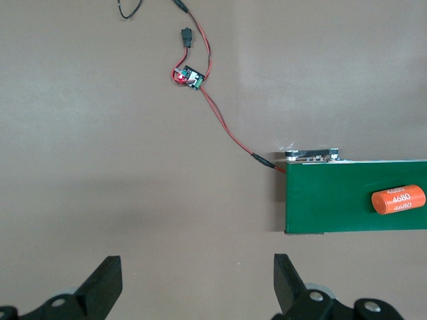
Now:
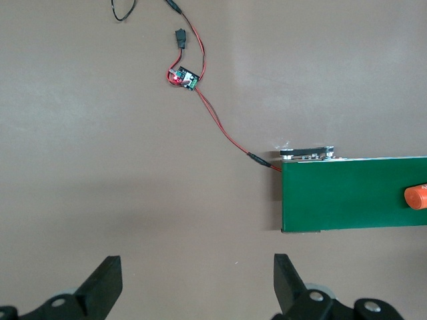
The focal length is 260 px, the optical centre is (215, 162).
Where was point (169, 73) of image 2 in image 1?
[175, 72]
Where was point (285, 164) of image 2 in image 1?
[289, 165]
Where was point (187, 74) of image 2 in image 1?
[192, 73]
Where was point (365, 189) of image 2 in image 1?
[369, 191]
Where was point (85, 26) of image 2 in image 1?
[90, 23]
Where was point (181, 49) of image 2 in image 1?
[187, 48]
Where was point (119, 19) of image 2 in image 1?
[125, 16]
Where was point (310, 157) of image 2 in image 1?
[315, 158]
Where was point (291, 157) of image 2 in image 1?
[296, 158]
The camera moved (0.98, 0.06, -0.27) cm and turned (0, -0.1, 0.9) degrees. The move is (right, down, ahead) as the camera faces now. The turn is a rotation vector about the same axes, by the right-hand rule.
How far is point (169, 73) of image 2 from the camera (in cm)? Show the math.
In image 1: (175, 72)
Lens distortion: small
Without the rotation = (175, 72) rotated by (0, 0.1, -0.9) degrees = (174, 73)
Disparity in x = 174 − 169 = 5 px, too small to triangulate
Depth ≈ 56.5 cm
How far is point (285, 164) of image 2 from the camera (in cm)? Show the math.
In image 1: (289, 165)
Lens distortion: small
Without the rotation = (289, 165) rotated by (0, 0.1, -0.9) degrees = (290, 164)
Disparity in x = 290 − 285 = 5 px, too small to triangulate
Depth ≈ 53.2 cm
